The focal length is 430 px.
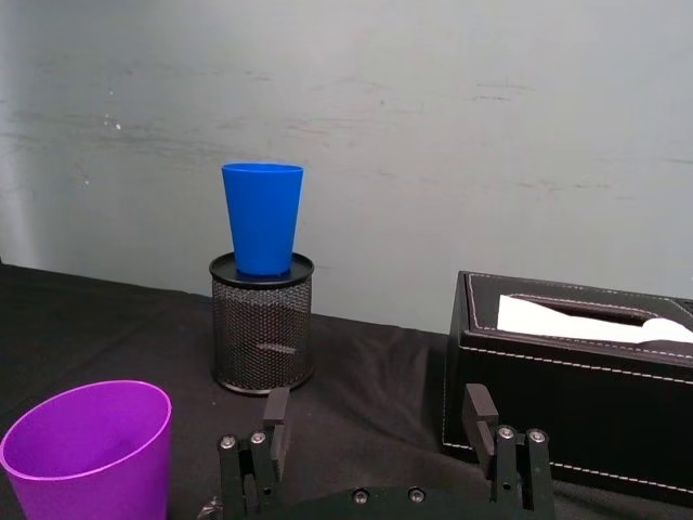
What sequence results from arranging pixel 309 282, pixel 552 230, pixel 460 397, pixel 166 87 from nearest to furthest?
pixel 460 397 → pixel 309 282 → pixel 552 230 → pixel 166 87

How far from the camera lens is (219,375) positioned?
350mm

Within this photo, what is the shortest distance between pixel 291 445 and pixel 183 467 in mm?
69

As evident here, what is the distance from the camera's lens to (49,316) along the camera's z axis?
44.0 cm

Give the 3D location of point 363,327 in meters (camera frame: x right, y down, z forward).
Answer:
(0.019, 0.072, 0.461)

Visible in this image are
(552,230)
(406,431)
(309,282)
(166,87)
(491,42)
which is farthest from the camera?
(166,87)

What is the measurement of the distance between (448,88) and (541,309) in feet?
1.579

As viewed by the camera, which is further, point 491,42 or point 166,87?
point 166,87

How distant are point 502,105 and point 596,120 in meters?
0.138

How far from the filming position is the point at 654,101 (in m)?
0.611

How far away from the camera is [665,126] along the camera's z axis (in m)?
0.618

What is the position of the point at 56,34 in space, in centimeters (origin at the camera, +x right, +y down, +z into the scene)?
(-52.3, -41.0, 76.5)

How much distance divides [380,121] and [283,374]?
49.1 centimetres

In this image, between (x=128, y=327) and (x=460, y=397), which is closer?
(x=460, y=397)

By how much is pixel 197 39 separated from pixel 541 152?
1.957 feet

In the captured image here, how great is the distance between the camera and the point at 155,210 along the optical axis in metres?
0.828

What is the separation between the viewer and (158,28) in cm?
72.6

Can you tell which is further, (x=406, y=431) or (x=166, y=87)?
(x=166, y=87)

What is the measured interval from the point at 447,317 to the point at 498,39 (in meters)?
0.458

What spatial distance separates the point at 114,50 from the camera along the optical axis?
0.752m

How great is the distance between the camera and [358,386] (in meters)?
0.358

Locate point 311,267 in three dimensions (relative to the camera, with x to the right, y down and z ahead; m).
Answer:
(-0.028, 0.005, 0.353)

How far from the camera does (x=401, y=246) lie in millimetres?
750
